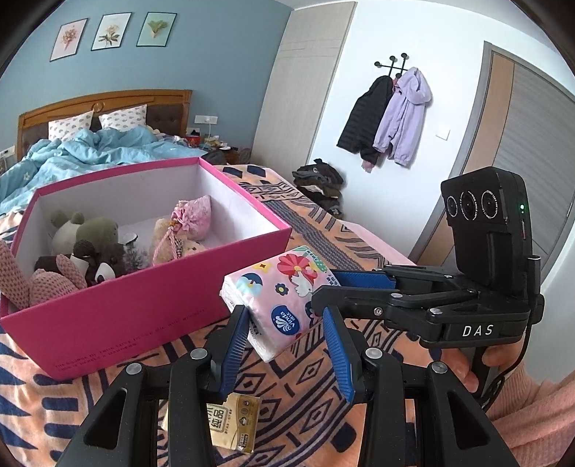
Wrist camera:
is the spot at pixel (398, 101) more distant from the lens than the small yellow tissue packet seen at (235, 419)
yes

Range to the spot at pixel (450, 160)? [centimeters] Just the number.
108.8

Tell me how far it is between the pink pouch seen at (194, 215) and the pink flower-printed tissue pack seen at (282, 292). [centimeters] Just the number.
20.7

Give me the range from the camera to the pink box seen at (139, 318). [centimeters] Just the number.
14.5

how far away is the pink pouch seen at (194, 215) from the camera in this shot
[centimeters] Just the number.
28.3

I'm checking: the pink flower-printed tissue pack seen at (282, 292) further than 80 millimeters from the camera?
yes

